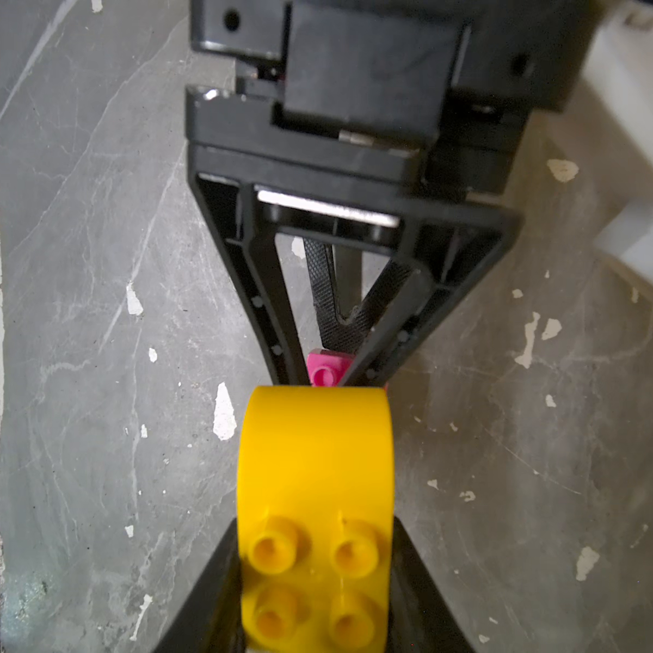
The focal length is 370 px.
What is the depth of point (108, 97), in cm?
18.3
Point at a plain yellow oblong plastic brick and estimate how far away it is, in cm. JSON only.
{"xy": [316, 452], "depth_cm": 7.6}
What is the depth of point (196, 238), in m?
0.180
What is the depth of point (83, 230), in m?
0.188
